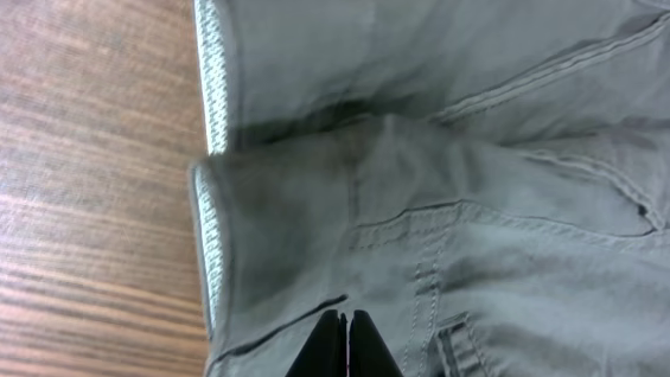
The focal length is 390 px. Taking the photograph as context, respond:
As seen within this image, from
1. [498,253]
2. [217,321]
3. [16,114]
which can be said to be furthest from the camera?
[498,253]

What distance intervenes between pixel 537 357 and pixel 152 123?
225 millimetres

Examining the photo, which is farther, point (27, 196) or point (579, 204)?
point (579, 204)

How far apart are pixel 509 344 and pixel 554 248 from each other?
5.8 cm

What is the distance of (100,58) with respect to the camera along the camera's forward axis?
0.11 metres

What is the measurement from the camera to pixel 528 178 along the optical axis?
6.51 inches

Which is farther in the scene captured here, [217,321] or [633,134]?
[633,134]

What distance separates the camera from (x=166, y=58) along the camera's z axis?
11.6cm

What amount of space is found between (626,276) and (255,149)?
21.4cm

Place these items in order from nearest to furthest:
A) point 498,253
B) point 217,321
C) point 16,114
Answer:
point 16,114
point 217,321
point 498,253

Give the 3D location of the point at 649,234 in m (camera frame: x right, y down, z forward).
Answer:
(0.170, 0.025, 0.199)

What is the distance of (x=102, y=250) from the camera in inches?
5.22

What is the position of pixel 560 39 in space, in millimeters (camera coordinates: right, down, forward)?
(91, -60, 150)

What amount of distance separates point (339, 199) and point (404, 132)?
0.04m

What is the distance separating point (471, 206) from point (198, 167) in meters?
0.11

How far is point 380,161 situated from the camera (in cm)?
14.4

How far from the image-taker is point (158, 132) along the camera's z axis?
123 millimetres

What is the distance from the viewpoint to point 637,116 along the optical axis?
0.17 m

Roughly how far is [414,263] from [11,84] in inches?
5.89

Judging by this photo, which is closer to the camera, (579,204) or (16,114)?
(16,114)

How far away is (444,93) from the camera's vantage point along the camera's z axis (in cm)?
14.7

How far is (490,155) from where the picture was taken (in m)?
0.16

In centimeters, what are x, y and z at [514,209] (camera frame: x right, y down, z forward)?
(8.0, 0.9, 16.9)
